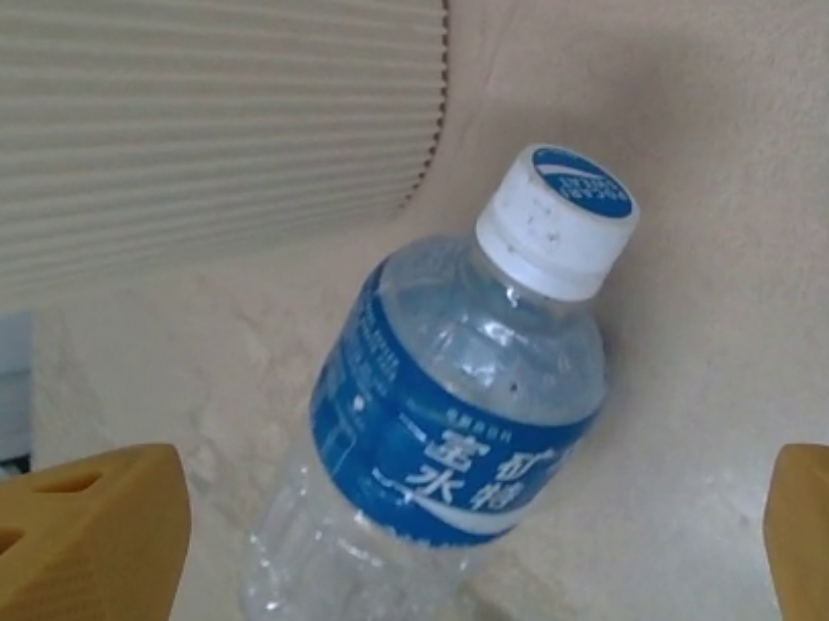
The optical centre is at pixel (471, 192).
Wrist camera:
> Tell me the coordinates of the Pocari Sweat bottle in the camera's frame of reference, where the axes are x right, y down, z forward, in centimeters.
(-0.2, 4.0, 16.8)
